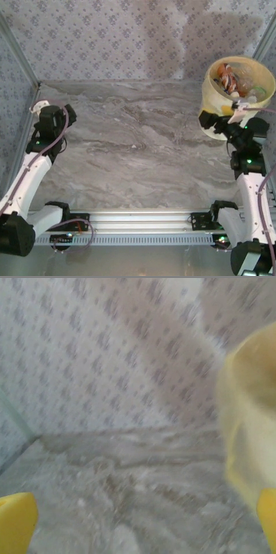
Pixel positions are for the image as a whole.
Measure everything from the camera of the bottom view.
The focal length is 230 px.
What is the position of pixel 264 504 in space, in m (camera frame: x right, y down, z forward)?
(0.050, 0.035, 0.086)

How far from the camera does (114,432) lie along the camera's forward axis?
2.529 ft

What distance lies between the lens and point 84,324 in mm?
584

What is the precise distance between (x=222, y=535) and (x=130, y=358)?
17.65 inches

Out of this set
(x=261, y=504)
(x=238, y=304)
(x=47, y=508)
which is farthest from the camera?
(x=47, y=508)

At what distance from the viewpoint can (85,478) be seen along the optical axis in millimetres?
627

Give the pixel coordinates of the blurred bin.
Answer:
[270, 439]

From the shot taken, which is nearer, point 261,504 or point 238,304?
point 261,504

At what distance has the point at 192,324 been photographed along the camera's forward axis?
1.594 ft

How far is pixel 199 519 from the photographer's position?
1.341 ft

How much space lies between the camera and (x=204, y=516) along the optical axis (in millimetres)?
409

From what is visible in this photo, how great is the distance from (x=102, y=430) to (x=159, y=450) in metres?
0.28

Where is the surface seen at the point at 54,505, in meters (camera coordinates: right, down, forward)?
(-0.215, 0.232, 0.584)

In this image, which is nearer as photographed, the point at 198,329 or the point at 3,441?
the point at 198,329

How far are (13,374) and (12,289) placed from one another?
0.977ft

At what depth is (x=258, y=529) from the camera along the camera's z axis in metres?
0.36

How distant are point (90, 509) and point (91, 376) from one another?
1.223 ft

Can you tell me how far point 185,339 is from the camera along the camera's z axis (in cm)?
51.0
